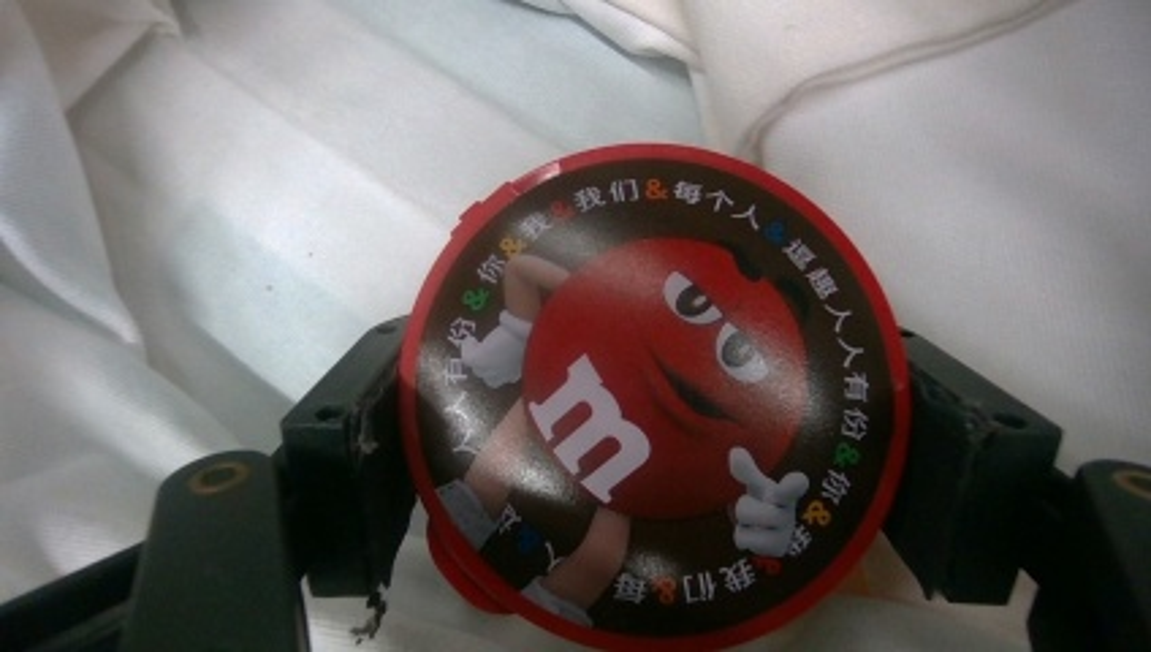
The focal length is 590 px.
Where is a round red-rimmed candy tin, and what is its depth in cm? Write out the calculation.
Location: (652, 395)
Opposite edges: (403, 396), (908, 396)
Size in pixels = 908 - 403 = 505 px
Real size ≈ 6.5 cm
Distance = focal length · real size / size in pixels = 590 · 6.5 / 505 = 7.6 cm
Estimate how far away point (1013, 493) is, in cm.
6.6
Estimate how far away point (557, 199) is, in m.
0.079
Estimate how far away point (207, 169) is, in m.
0.161
